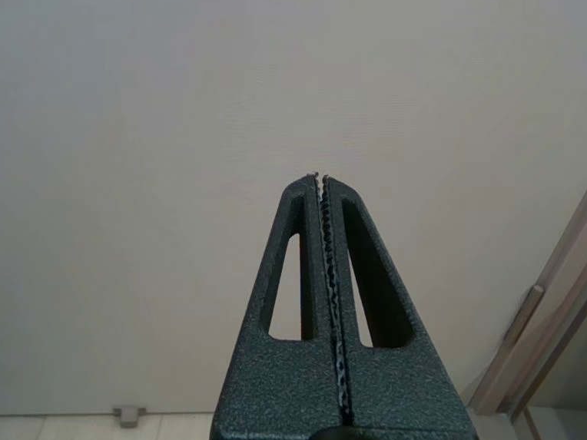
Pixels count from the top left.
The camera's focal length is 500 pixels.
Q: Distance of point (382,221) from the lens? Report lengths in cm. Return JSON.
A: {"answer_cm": 57.3}
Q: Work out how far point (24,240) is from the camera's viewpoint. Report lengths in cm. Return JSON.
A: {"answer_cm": 57.0}
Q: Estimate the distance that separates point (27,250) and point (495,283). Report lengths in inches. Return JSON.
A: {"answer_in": 22.8}
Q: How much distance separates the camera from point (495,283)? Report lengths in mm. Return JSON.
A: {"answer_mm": 639}
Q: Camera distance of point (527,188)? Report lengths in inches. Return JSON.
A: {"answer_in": 21.7}
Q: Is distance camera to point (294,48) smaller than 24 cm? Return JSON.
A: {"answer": false}
